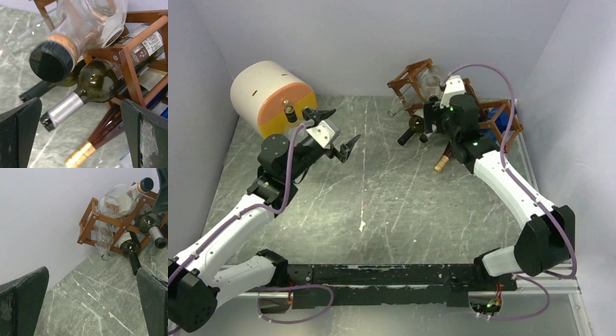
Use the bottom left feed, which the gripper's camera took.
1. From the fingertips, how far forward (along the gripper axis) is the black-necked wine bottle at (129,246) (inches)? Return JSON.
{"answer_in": 10.0}
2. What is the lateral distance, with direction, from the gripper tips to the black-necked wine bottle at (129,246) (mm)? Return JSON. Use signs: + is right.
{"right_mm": 108}
